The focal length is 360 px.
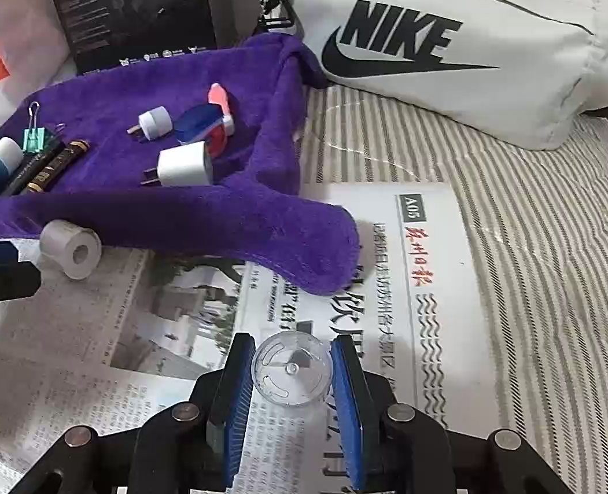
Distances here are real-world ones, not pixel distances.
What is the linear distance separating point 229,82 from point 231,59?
0.078ft

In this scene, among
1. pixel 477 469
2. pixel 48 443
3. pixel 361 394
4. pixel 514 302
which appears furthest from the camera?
pixel 514 302

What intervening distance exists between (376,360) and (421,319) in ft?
0.093

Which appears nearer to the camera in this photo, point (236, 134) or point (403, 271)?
point (403, 271)

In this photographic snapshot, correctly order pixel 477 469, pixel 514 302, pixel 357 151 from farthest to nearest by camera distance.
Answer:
pixel 357 151 > pixel 514 302 > pixel 477 469

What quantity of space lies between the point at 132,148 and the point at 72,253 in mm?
122

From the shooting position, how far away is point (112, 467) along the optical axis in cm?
6.2

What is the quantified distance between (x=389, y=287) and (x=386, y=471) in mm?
106

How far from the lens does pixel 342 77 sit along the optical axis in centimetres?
28.6

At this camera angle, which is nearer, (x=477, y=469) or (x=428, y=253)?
(x=477, y=469)

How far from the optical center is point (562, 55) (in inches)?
6.63

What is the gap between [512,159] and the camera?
0.232 meters

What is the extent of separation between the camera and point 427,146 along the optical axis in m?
0.243

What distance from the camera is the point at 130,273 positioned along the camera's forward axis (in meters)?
0.183

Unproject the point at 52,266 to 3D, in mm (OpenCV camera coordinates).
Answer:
(-163, 12, 189)

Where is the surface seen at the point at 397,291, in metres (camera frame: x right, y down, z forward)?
(0.044, 0.021, 0.162)

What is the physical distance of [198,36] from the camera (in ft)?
1.158

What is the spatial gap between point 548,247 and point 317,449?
171mm

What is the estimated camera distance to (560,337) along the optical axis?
0.468ft

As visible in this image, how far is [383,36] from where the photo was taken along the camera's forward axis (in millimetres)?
232

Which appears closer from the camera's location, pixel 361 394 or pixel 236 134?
pixel 361 394

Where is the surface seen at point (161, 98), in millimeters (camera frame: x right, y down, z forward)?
(-139, -146, 306)

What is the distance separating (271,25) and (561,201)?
0.272 meters
